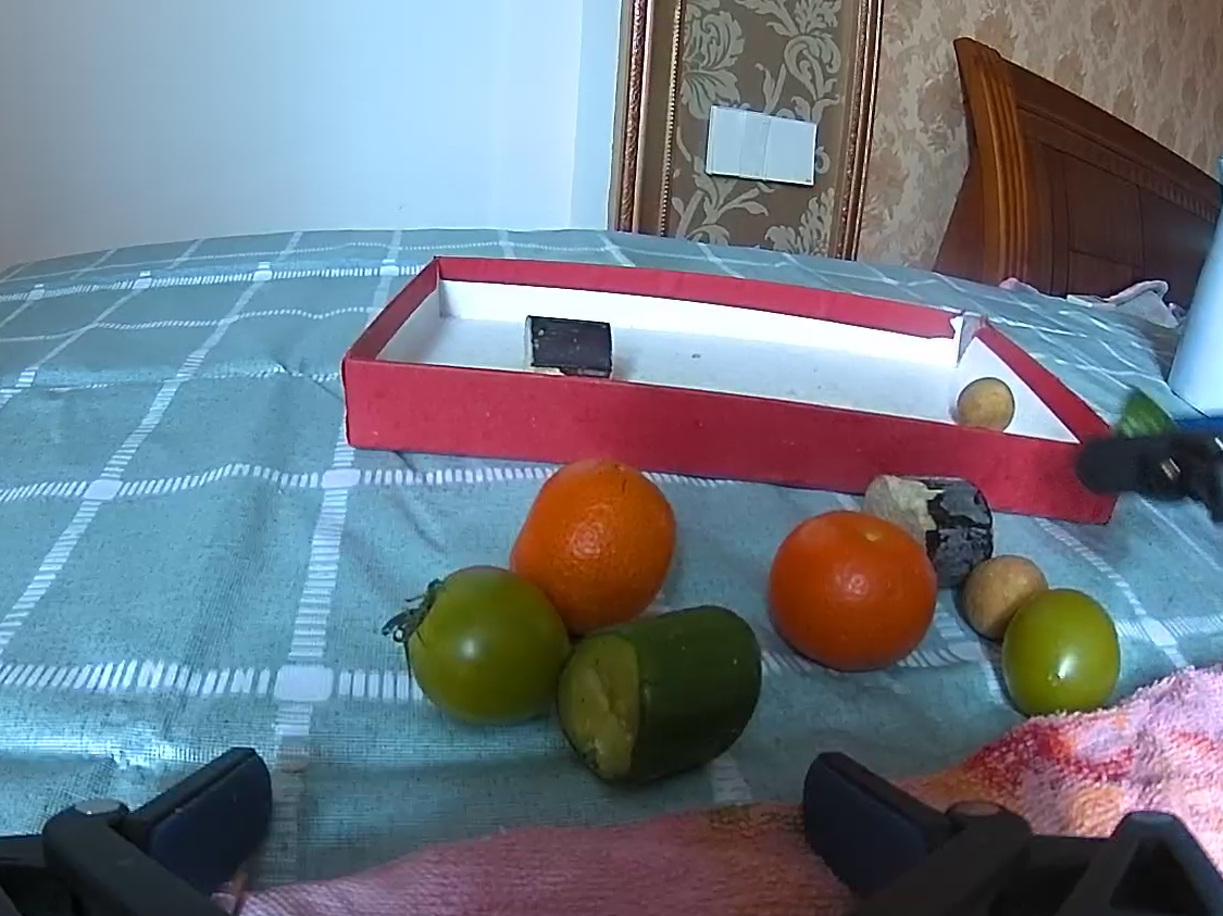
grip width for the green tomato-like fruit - 3.2 centimetres.
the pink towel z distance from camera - 13.5 centimetres.
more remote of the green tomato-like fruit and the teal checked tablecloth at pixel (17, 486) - The teal checked tablecloth.
